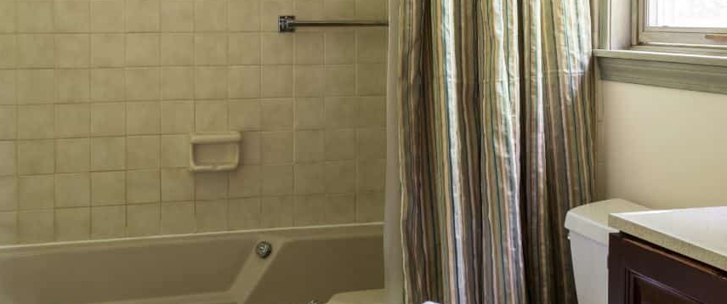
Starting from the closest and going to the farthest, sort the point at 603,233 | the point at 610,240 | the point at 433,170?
the point at 610,240 < the point at 603,233 < the point at 433,170

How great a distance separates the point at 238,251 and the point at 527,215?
1.27 metres

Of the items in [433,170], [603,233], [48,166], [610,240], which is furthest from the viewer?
[48,166]

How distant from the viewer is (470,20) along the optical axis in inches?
99.5

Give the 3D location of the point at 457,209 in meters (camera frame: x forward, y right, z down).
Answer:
(2.48, 0.23, 0.14)

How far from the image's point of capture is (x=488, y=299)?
2468 mm

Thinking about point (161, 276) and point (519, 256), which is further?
point (161, 276)

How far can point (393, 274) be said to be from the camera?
260 cm

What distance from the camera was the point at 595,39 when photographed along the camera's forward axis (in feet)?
8.62

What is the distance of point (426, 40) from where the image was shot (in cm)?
257

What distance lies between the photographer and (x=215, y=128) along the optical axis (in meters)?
3.46

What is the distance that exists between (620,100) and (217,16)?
1.48 m

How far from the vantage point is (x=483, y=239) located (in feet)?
8.20

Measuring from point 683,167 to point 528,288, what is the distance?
50 cm

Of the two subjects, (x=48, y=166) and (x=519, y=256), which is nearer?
(x=519, y=256)

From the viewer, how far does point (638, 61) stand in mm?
2446

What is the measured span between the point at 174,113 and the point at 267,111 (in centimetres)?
33

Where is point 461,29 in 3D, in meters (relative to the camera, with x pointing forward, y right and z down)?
(2.53, 0.25, -0.31)

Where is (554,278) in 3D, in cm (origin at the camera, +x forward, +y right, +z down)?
(257, 49, 33)

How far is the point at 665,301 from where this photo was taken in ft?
5.13

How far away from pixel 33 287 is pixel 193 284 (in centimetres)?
53

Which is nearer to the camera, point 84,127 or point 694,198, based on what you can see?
point 694,198

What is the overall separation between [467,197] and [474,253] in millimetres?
144
